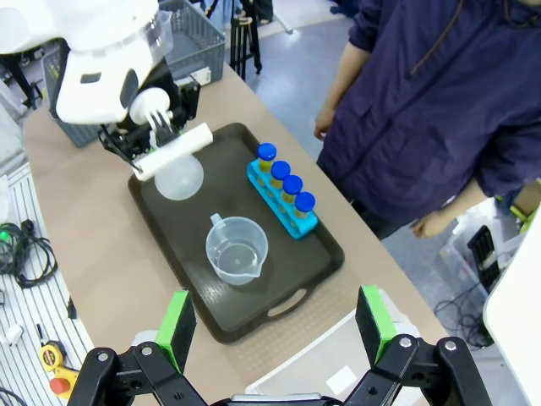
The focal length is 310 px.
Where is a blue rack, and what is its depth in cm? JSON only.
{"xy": [297, 227], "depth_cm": 55.5}
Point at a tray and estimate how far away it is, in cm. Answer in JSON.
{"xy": [297, 266], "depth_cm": 57.8}
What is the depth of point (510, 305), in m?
0.582
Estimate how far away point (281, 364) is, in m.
0.502
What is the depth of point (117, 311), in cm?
51.1
